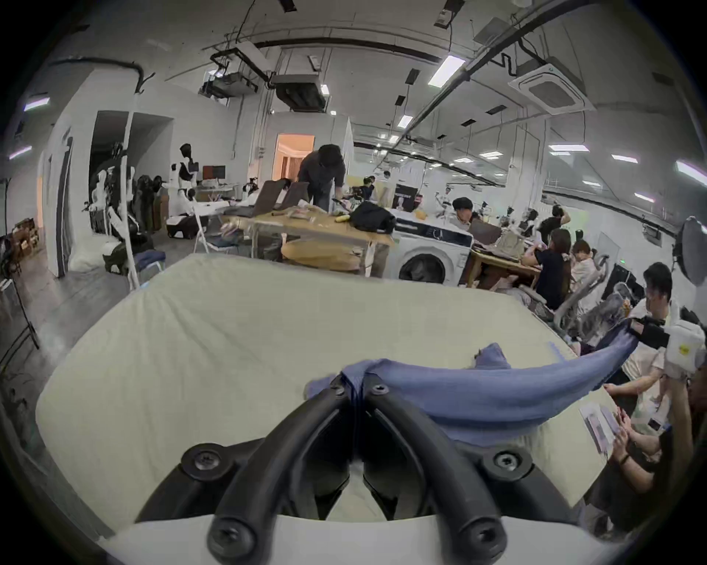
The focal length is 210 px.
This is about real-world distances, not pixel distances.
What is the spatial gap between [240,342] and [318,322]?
0.734 feet

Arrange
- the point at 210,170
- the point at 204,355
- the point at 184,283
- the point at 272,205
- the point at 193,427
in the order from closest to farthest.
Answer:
the point at 193,427 → the point at 204,355 → the point at 184,283 → the point at 272,205 → the point at 210,170

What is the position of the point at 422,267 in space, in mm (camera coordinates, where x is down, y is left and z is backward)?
(-116, -491, -1450)

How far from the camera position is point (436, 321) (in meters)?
0.703

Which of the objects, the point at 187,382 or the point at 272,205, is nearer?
the point at 187,382

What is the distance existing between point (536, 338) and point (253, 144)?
6278mm

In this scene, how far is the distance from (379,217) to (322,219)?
0.340 m

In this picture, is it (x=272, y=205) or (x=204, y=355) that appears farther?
(x=272, y=205)

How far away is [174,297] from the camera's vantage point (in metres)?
0.504

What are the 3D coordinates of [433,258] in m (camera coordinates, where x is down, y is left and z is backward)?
(-0.180, -0.565, -1.410)

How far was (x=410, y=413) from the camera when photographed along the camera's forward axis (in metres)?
0.072

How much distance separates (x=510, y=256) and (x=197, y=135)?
5771 millimetres

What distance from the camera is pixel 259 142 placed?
4.436 meters

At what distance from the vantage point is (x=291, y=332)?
0.521 metres

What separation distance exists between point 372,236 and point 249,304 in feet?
2.415

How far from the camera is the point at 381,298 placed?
786 mm

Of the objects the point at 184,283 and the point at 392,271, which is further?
the point at 392,271

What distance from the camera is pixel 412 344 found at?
1.862 feet

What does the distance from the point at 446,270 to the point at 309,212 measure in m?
1.025

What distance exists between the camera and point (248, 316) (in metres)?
0.531

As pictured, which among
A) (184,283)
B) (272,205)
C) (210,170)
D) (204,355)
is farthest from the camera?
(210,170)

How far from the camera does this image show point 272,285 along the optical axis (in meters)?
0.713

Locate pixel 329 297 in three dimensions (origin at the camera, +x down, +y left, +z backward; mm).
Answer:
(48, 85, -725)
